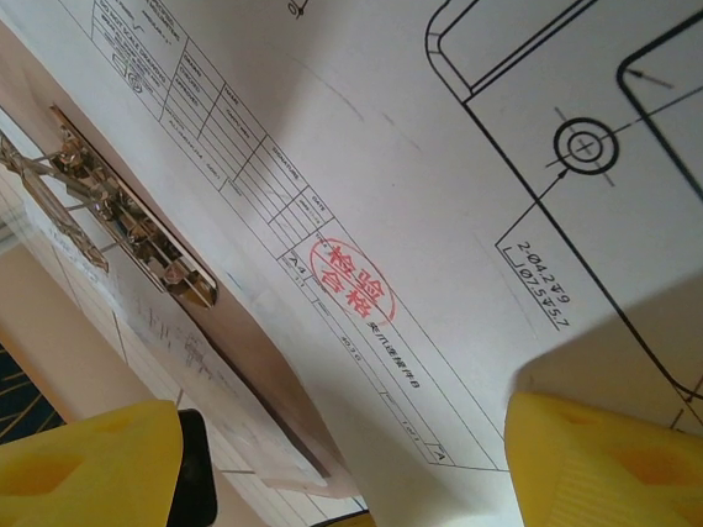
The printed drawing near (603, 66): how do the jaws need to move on all three axes to get there? -> 27 millimeters to the right, 66 millimeters up and 13 millimeters back to get there.
